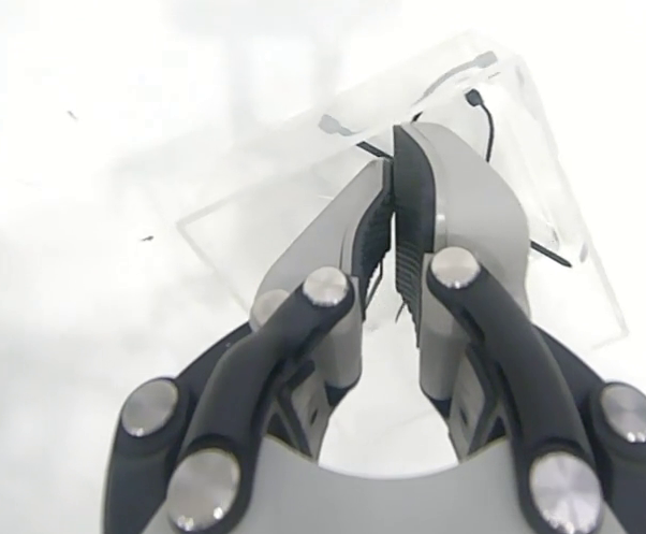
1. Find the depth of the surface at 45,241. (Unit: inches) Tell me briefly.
The estimated depth of the surface at 45,241 from the camera is 7.3 in.
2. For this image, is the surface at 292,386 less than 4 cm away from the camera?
no
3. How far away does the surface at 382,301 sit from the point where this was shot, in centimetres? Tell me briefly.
Seen from the camera, the surface at 382,301 lies at a depth of 19.2 cm.
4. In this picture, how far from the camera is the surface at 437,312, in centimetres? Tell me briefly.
In this image, the depth of the surface at 437,312 is roughly 8.4 cm.
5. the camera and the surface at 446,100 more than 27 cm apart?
no
